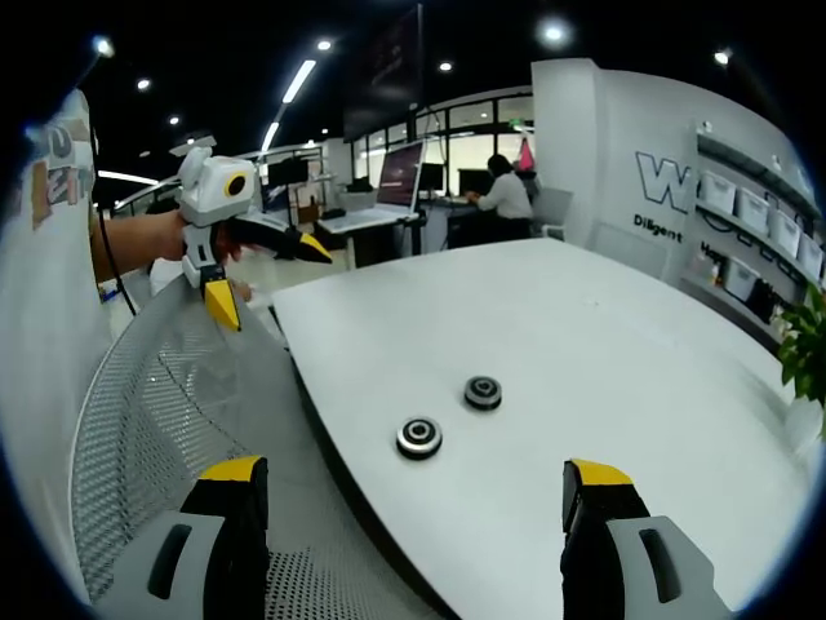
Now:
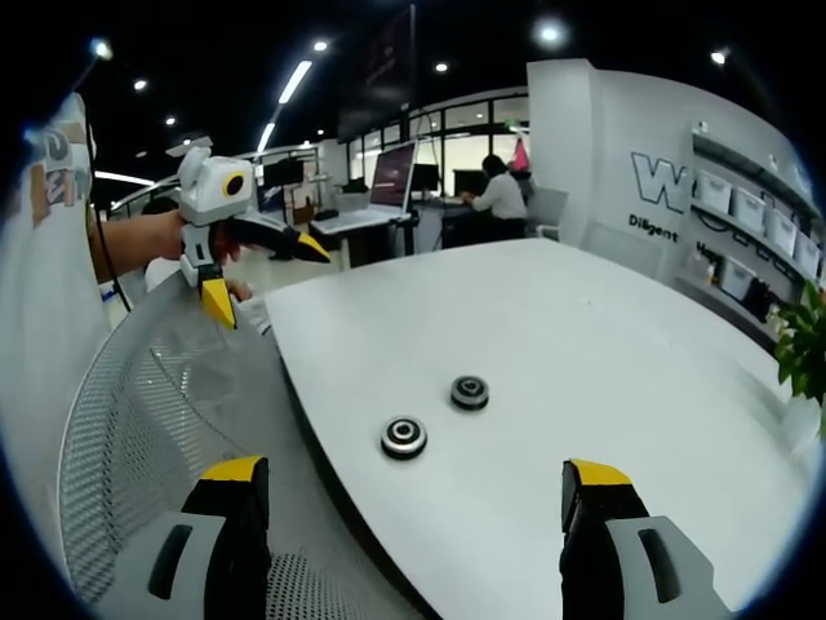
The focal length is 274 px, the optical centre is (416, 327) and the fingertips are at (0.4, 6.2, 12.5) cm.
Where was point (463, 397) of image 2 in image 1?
[477, 397]
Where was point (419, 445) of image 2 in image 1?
[434, 445]
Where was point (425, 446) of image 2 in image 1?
[440, 446]
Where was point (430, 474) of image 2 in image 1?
[444, 474]
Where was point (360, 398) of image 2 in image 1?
[374, 398]
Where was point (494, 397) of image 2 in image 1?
[506, 397]
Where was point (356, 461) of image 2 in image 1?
[371, 461]
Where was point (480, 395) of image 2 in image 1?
[493, 396]
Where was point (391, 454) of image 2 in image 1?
[407, 454]
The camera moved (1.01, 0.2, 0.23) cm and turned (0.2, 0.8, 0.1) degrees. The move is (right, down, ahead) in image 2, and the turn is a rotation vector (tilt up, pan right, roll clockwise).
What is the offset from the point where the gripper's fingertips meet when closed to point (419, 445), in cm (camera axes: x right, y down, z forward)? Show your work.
In image 1: (434, 445)
Lens distortion: too large to triangulate
Depth ≈ 22.9 cm
Right of the camera ≈ 0.3 cm
Down from the camera ≈ 10.5 cm
Offset = (right, down, depth) - fingertips = (0.3, 10.5, 22.9) - (0.4, 6.2, 12.5) = (-0.1, 4.3, 10.4) cm
Between the fingers? no
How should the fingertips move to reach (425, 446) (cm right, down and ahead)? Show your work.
In image 1: (440, 446)
Lens distortion: too large to triangulate
Depth ≈ 24.1 cm
Right of the camera ≈ 0.8 cm
Down from the camera ≈ 11.2 cm
Offset = (right, down, depth) - fingertips = (0.8, 11.2, 24.1) - (0.4, 6.2, 12.5) = (0.4, 5.0, 11.6) cm
Between the fingers? no
